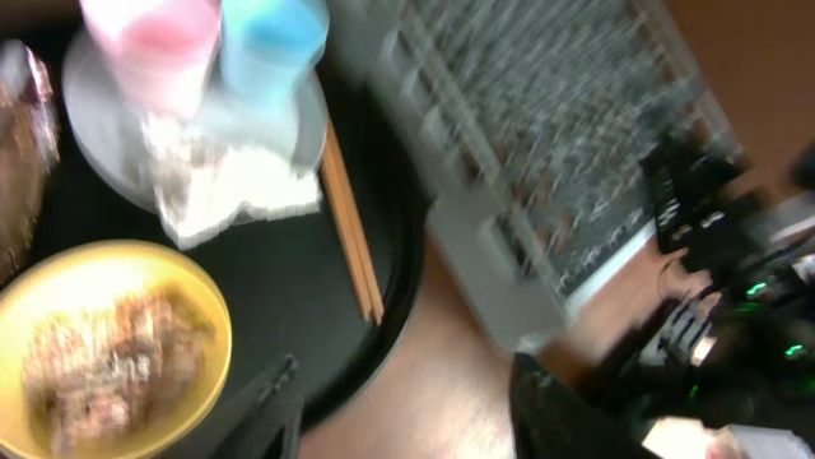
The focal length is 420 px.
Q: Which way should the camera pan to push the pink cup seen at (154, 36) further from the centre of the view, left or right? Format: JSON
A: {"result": "right"}
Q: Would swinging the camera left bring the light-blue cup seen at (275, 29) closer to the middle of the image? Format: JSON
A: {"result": "yes"}
